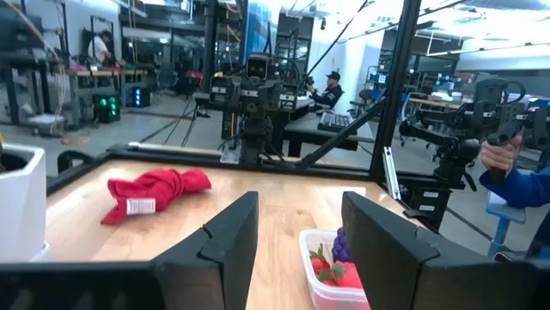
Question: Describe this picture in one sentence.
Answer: A robot gripper's view of a wooden table holding a crumpled red cloth and a plastic container of red and purple items, in a workshop full of robotic equipment.

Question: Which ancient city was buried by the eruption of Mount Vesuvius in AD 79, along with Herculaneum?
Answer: Pompeii

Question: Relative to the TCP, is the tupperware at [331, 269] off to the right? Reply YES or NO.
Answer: YES

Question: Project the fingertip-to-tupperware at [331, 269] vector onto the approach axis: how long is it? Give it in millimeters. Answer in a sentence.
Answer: The gripper's remaining advance to be level with the tupperware at [331, 269] is 181mm.

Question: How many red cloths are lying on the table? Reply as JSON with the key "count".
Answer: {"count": 1}

